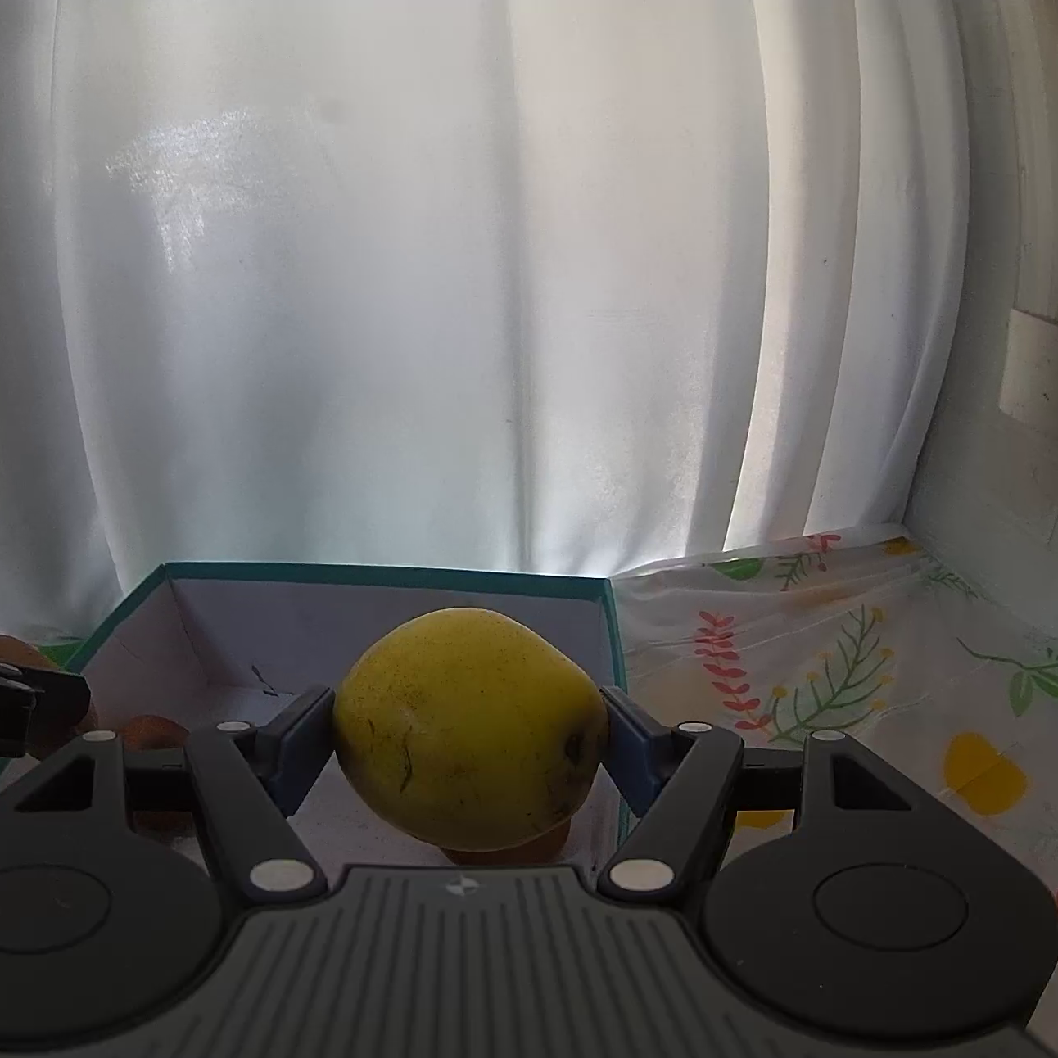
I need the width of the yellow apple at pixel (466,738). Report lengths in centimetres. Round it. ~5cm
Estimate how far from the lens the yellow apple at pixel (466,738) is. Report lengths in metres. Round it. ~0.11m
